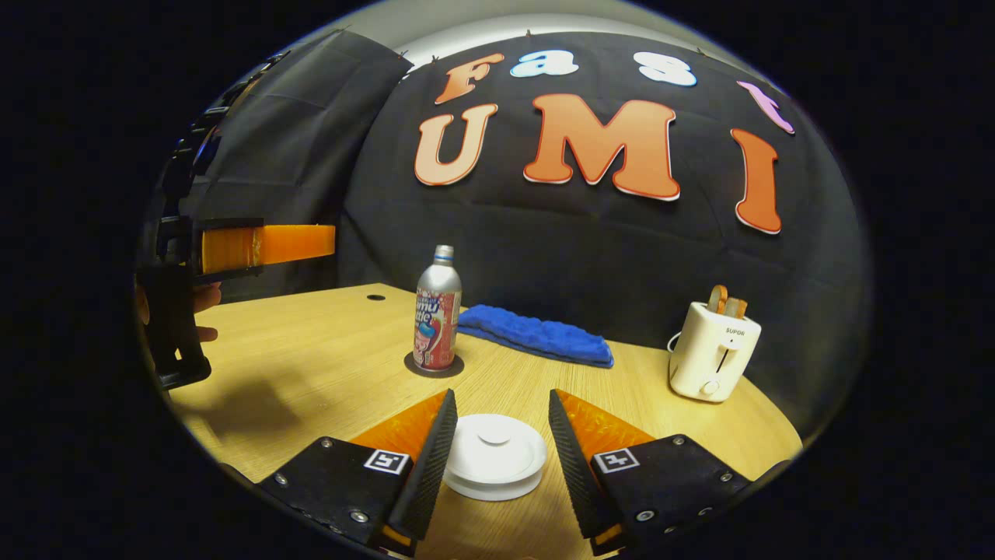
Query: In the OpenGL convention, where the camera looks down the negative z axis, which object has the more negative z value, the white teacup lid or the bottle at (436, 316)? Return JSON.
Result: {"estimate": "the bottle"}
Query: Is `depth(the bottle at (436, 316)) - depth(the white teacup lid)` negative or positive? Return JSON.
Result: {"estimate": "positive"}
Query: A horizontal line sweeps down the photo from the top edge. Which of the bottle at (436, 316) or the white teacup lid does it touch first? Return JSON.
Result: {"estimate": "the bottle"}
